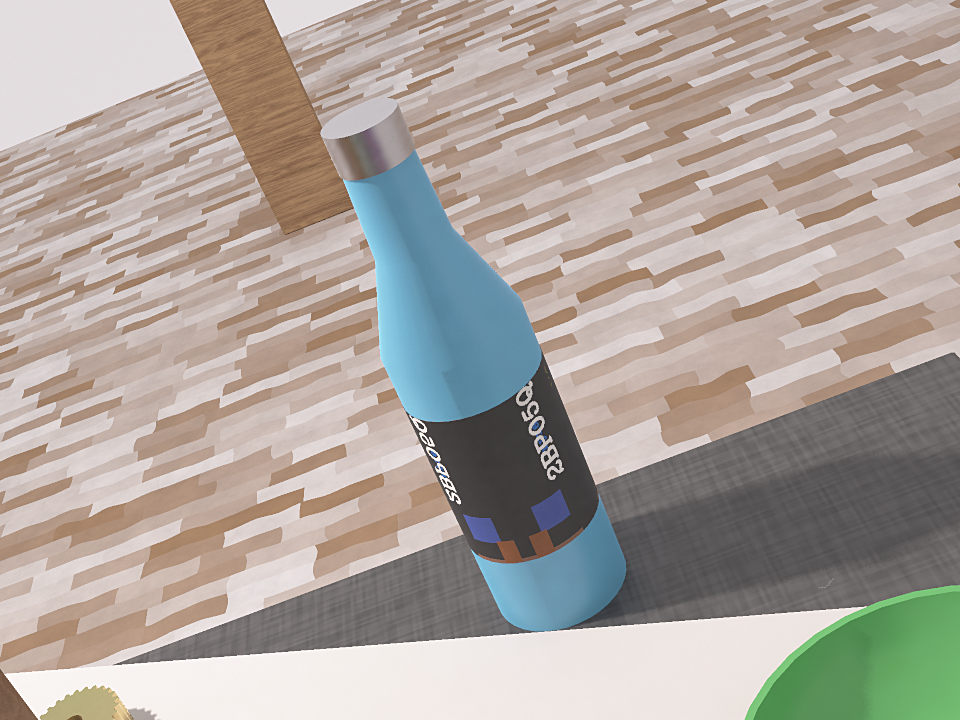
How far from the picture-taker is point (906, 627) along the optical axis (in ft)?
1.54

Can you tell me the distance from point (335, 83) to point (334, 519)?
2.23 m

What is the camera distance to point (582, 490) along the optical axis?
1.821 ft

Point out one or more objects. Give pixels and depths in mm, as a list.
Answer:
- bottle (476,387): 511 mm

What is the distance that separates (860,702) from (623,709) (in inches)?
3.81

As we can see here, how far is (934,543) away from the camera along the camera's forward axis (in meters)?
0.54

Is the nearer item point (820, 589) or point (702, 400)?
point (820, 589)

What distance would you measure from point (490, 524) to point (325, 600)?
13.7 cm

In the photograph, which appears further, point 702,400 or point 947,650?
point 702,400

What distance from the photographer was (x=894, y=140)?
253.5 cm

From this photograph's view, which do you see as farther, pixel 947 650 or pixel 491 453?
pixel 491 453

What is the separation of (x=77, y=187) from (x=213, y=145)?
18.82 inches

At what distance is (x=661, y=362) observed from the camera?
2193 mm

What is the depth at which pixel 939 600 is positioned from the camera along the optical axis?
46.4cm

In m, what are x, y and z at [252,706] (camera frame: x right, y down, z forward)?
(-0.102, 0.155, 0.603)

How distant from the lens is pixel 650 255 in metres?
2.50

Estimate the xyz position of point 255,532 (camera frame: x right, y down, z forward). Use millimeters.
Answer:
(-366, 281, 2204)

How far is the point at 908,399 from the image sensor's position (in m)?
0.62
